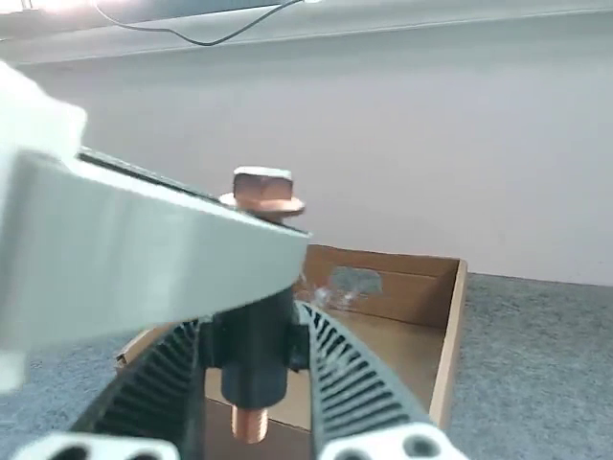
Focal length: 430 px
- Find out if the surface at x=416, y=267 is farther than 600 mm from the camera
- No.
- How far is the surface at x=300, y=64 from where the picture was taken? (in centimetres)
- The surface at x=300, y=64 sits about 42.5 cm away.
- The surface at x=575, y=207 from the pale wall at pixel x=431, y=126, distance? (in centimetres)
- Around 14.6 cm.
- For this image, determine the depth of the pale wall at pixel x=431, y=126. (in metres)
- Depth: 0.409 m.
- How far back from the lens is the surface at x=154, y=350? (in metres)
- Around 0.098 m.
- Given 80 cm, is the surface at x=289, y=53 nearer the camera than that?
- Yes.
